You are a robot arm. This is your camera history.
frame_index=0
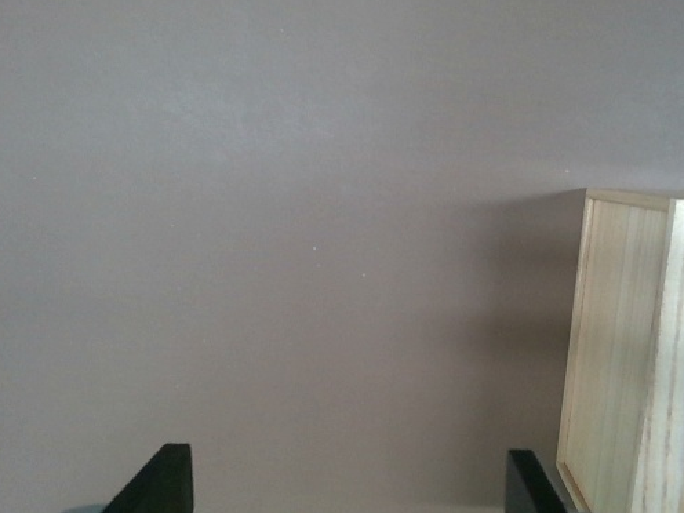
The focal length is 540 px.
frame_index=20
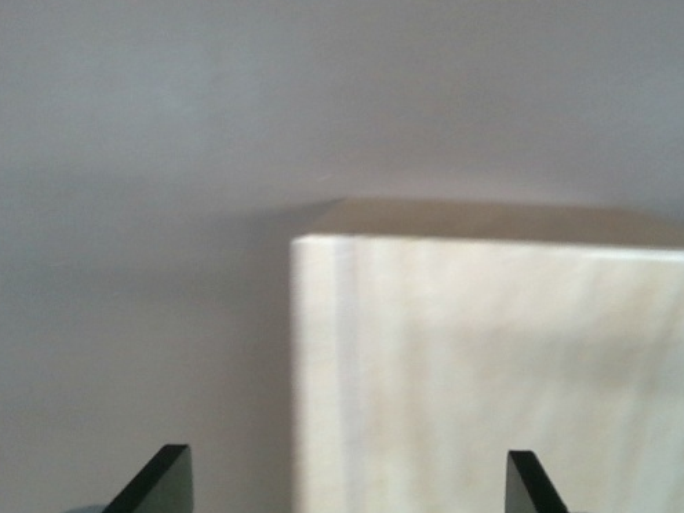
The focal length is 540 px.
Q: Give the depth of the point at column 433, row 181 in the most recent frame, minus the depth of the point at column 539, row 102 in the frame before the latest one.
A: -7.8 centimeters
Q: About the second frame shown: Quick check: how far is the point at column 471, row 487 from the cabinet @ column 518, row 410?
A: about 6.2 centimeters
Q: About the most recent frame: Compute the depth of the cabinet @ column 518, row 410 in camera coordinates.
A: about 31.7 centimeters
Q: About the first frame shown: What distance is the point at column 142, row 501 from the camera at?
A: about 12.0 centimeters
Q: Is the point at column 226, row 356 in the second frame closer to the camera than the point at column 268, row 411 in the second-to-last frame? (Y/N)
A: Y
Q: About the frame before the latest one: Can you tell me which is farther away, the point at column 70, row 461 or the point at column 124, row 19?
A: the point at column 70, row 461
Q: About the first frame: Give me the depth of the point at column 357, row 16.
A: about 59.6 centimeters
